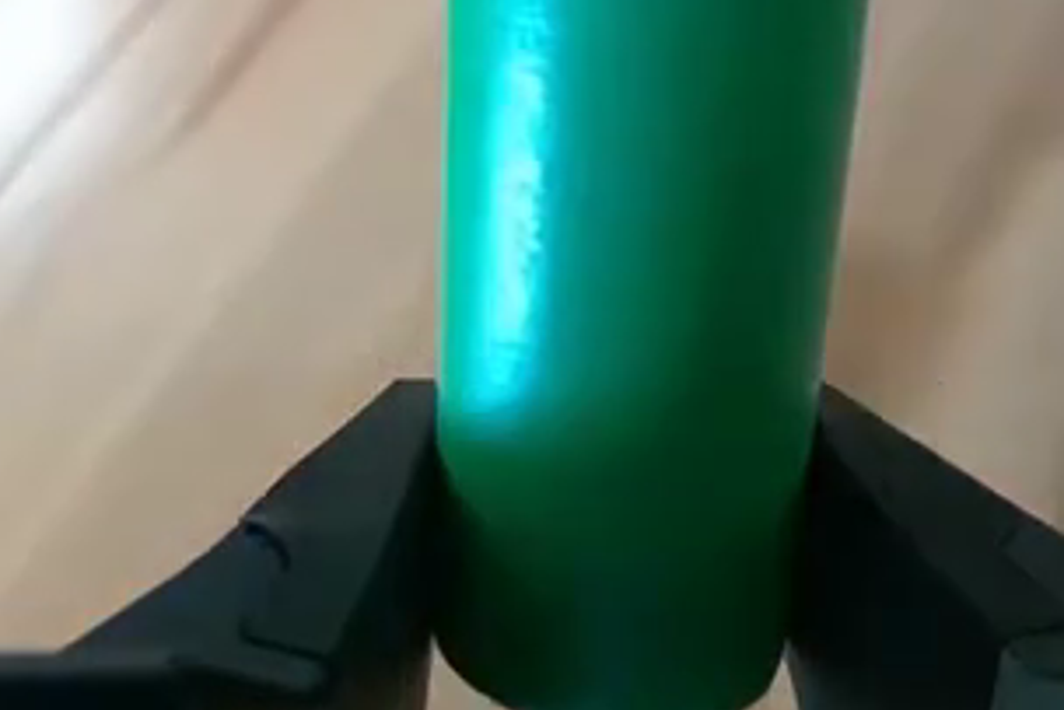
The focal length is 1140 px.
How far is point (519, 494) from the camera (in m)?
0.08
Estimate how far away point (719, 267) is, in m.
0.07
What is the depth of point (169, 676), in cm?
3.7
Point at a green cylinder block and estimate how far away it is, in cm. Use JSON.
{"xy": [656, 5], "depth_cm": 7.1}
